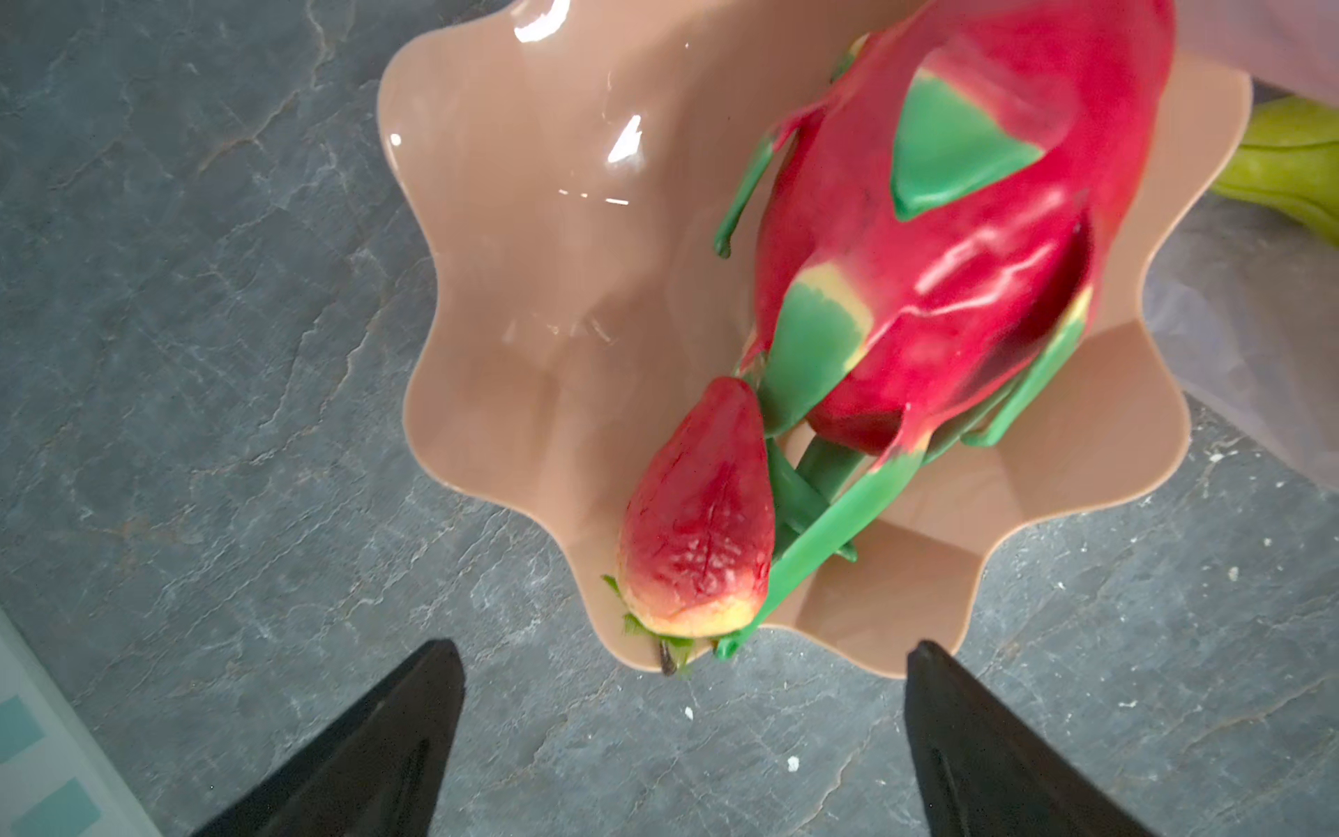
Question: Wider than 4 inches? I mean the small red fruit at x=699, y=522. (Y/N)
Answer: N

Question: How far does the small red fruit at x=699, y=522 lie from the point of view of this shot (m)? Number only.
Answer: 0.127

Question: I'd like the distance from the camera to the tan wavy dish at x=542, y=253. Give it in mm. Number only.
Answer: 179

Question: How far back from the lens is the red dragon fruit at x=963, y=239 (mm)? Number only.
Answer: 100

